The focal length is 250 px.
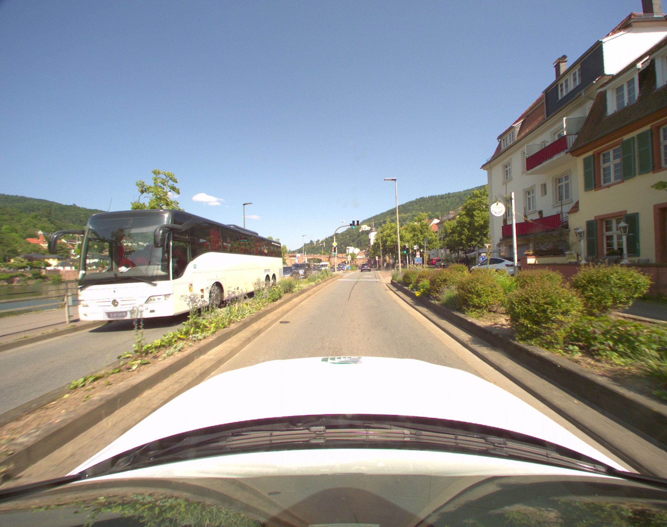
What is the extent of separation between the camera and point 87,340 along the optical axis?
21.0ft

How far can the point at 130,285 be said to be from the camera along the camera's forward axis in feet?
21.4

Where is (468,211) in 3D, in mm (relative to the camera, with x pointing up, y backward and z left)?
(7648, -38629, -20147)

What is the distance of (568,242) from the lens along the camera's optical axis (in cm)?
1363

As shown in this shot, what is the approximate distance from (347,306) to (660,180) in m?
13.3

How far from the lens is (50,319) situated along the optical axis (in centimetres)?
867

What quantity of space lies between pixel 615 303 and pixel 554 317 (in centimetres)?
208

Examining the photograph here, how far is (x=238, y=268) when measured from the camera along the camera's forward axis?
1103 centimetres

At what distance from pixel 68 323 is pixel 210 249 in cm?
473

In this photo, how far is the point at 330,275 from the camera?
2291 centimetres

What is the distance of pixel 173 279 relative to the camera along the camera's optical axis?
6.82 metres

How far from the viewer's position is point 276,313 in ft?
23.2

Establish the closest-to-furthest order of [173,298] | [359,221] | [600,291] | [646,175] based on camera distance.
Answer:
[600,291], [173,298], [646,175], [359,221]

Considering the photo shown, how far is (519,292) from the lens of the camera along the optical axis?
3854mm

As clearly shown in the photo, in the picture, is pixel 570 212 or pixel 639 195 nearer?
pixel 639 195

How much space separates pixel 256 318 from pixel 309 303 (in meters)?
3.60

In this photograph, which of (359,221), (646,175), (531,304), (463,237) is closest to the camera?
(531,304)

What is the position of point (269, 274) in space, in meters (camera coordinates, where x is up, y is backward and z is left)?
(-0.77, -15.51, 4.27)

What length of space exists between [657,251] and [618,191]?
3061 millimetres

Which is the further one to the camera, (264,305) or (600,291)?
(264,305)

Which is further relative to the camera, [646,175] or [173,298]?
[646,175]

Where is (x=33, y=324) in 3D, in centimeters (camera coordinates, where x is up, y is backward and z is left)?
(-194, -782, 954)

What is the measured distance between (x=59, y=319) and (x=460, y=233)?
43859mm
